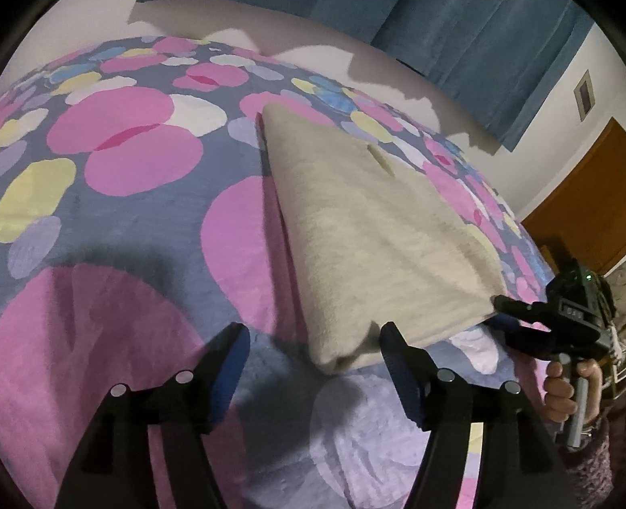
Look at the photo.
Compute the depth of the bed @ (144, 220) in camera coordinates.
12.3 centimetres
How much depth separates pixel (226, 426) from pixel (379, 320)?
3.5 centimetres
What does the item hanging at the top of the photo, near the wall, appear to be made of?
Woven fabric
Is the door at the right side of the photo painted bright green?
No, the door at the right side is brown.
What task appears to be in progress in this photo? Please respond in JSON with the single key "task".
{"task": "folding or arranging a piece of fabric on a bed with hand-held grippers"}
